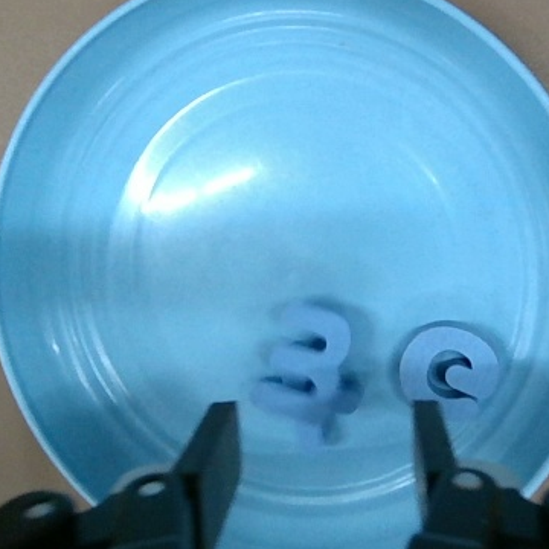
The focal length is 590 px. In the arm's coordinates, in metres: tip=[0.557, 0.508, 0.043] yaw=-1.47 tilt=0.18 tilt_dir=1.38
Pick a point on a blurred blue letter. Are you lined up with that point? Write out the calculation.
Blurred blue letter: at (307, 372)
Spot straight below the gripper: (350, 381)
Gap right in the image ≈ -0.014 m
Gap up in the image ≈ 0.003 m
Image right, in the arm's axes = (cos(yaw), sin(yaw)) = (cos(-1.47), sin(-1.47)) = (0.101, -0.995)
Image up, in the arm's axes = (-sin(yaw), cos(yaw)) = (0.995, 0.101)
Move = gap right × image right + gap up × image up = -0.014 × (0.101, -0.995) + 0.003 × (0.995, 0.101) = (0.002, 0.014) m
Target = tip + move = (0.557, 0.508) + (0.002, 0.014) = (0.559, 0.522) m
Length of the move = √(0.002² + 0.014²) = 0.014 m
Lined up (within 0.02 m)? 0.014 < 0.02, so yes
